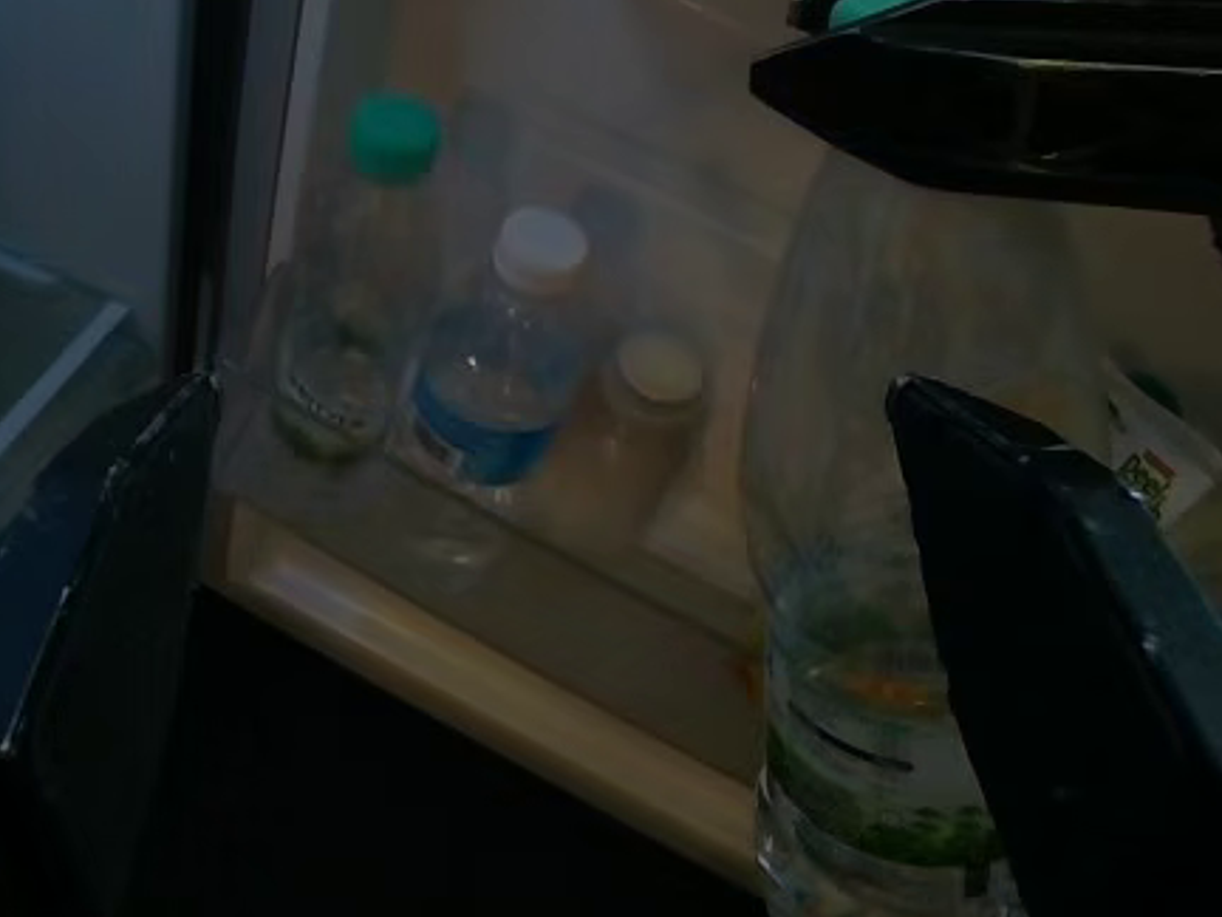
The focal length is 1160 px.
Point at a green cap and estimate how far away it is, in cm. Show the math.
Location: (397, 131)
Edges: (396, 94), (396, 182)
Size in the image = 182 − 94 = 88 px
Real size ≈ 3.0 cm
Depth = focal length × real size / size in the image = 1160 × 3.0 / 88 = 39.5 cm
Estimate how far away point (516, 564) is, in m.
0.505
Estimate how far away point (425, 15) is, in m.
0.457
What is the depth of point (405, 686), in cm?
74.3
